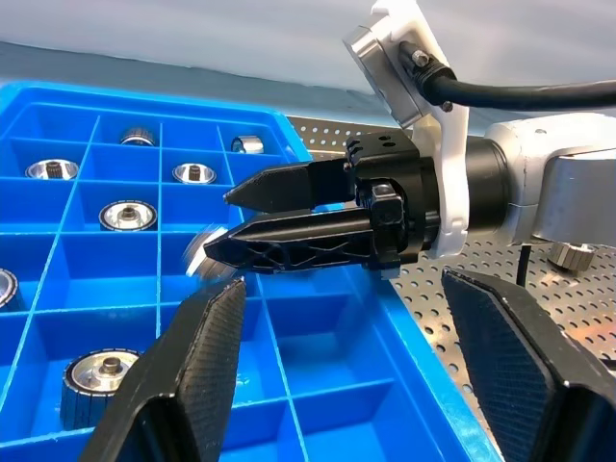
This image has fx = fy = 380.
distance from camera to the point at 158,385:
6.2 cm
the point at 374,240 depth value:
16.5 cm
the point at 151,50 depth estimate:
55.6 cm
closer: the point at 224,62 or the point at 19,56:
The point at 19,56
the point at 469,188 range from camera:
16.4 cm
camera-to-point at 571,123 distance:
15.6 cm
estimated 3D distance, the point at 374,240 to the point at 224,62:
52.6 cm
